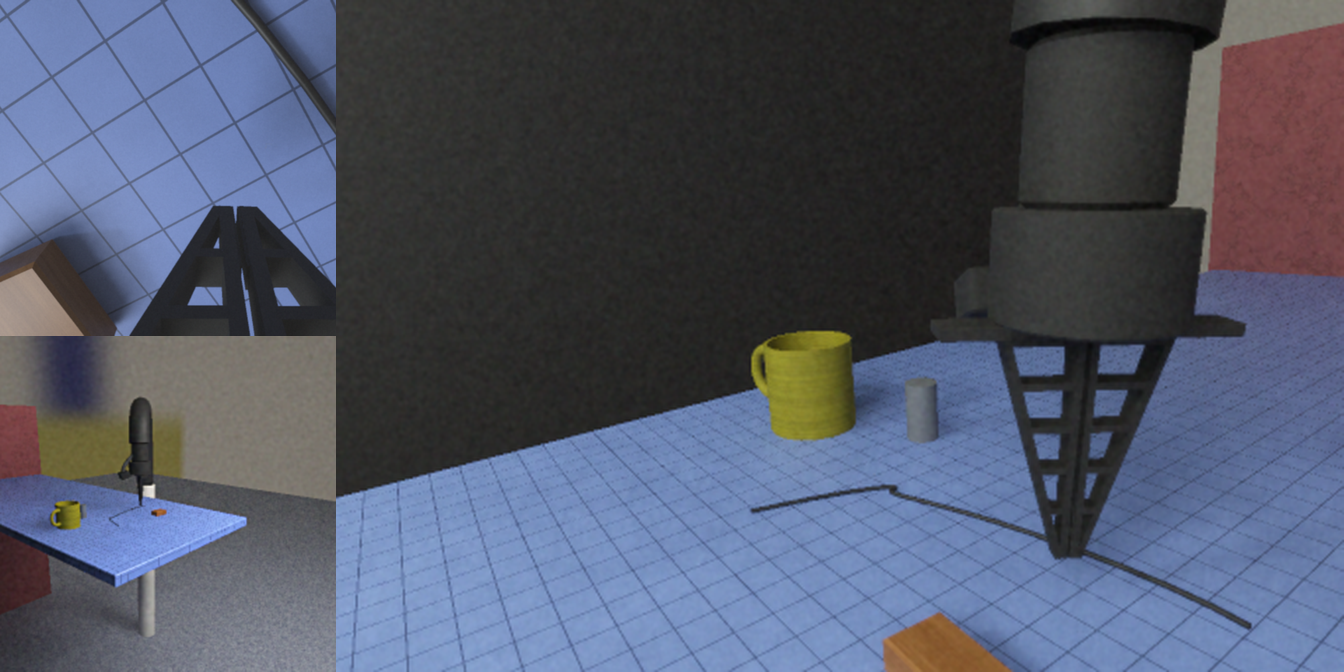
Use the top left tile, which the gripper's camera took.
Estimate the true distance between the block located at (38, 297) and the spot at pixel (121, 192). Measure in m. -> The Euclidean distance from the block located at (38, 297) to the spot at pixel (121, 192) measures 0.045 m.
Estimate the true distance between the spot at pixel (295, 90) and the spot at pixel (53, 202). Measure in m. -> The Euclidean distance from the spot at pixel (295, 90) to the spot at pixel (53, 202) measures 0.092 m.
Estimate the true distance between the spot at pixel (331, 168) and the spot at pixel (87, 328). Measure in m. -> The Euclidean distance from the spot at pixel (331, 168) to the spot at pixel (87, 328) measures 0.103 m.
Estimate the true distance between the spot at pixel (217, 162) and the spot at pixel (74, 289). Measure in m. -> The Euclidean distance from the spot at pixel (217, 162) to the spot at pixel (74, 289) measures 0.070 m.
